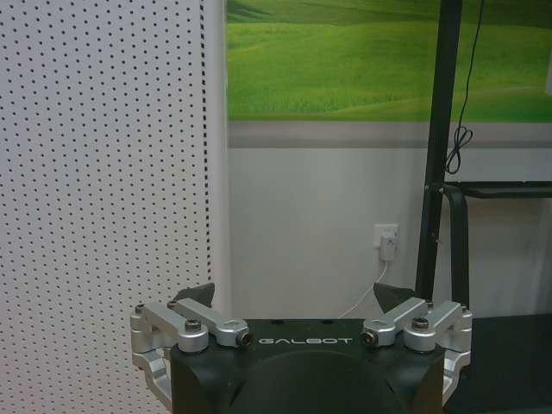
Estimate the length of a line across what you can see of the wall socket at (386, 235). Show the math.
Physical size ≈ 8.3 cm
Edges: (373, 235), (398, 235)
Size in pixels = 398 - 373 = 25 px
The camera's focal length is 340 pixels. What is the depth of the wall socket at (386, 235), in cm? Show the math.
Depth = focal length · physical size / size in pixels = 340 · 8.3 / 25 = 112.9 cm
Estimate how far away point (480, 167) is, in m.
1.153
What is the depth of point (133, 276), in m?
0.585
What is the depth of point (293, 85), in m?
1.053
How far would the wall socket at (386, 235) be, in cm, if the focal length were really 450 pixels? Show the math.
Depth = focal length · physical size / size in pixels = 450 · 8.3 / 25 = 149.4 cm
